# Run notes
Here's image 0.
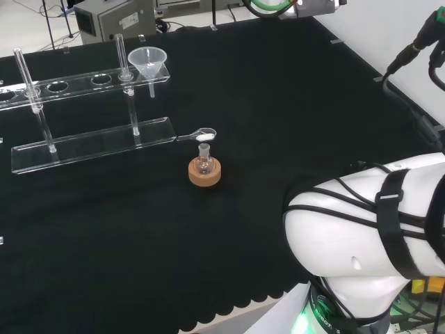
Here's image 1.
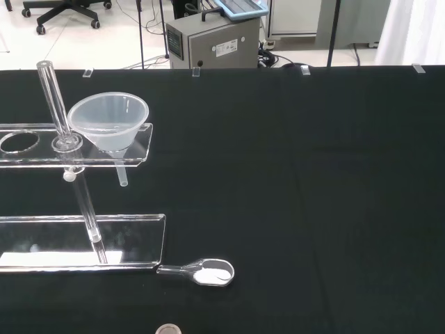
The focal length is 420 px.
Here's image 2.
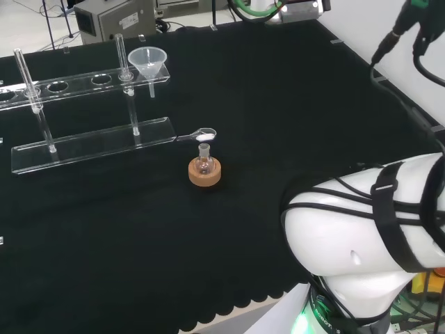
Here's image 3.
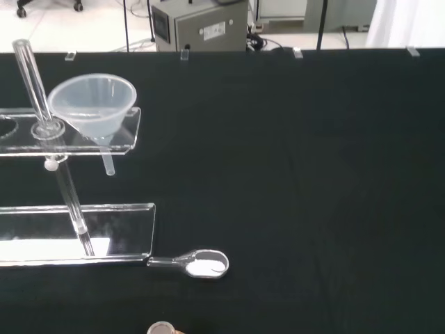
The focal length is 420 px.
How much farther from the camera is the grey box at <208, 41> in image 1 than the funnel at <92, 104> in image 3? 129.5 centimeters
